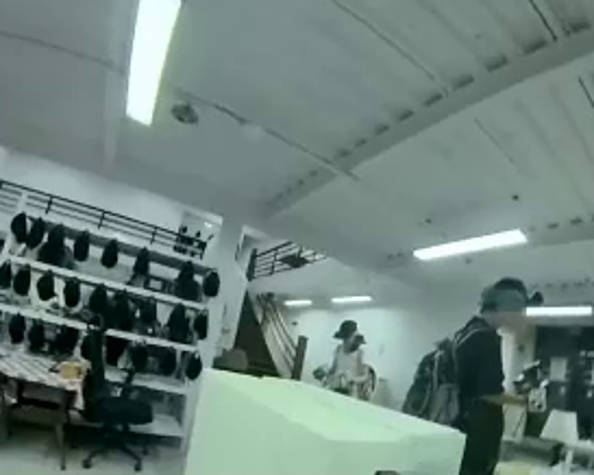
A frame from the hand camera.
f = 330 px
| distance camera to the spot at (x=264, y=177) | 354.6 cm |
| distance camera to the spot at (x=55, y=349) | 231.0 cm |
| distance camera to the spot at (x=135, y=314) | 277.3 cm |
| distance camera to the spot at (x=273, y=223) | 421.5 cm |
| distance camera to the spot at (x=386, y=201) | 346.1 cm |
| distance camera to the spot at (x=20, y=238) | 235.6 cm |
